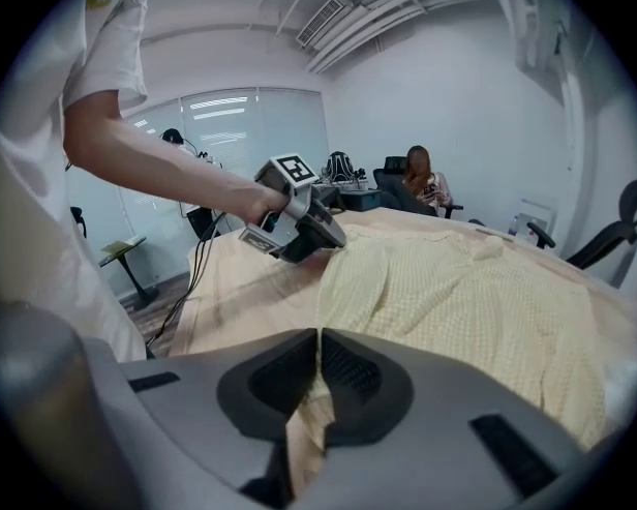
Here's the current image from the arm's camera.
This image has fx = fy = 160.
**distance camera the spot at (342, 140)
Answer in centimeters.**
Estimated at 213.2 cm.

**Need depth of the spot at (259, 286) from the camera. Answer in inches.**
Its depth is about 9.9 in.

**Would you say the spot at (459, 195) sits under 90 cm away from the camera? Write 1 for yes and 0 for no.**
0

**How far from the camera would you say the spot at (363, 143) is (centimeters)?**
Depth: 188.9 cm.

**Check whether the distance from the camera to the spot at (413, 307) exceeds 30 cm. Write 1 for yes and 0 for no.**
0

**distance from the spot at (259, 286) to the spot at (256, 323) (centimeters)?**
8.0 cm or so.

